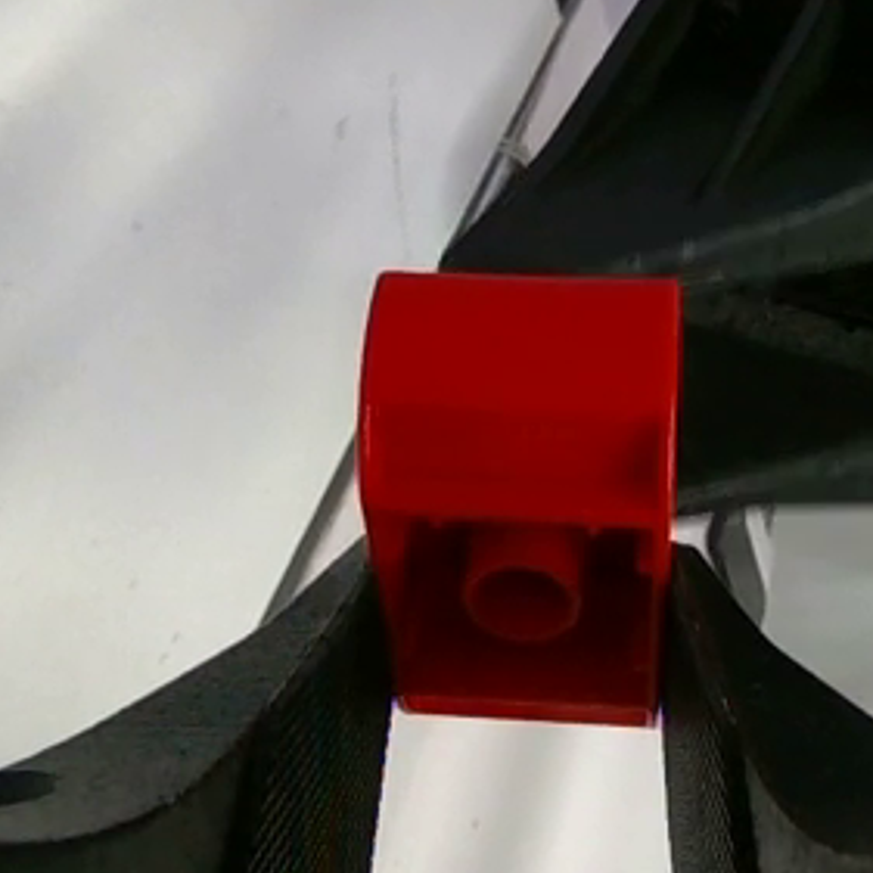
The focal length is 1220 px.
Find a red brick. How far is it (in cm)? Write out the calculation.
Location: (517, 489)
Edge pixels: (357, 490), (671, 504)
Span in pixels = √((671 − 357)² + (504 − 490)²) = 314 px
Physical span ≈ 3.2 cm
Depth = focal length × physical span ÷ span in pixels = 1220 × 3.2 ÷ 314 = 12.4 cm
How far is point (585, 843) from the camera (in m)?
0.728
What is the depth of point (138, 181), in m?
0.399
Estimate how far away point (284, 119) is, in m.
0.478
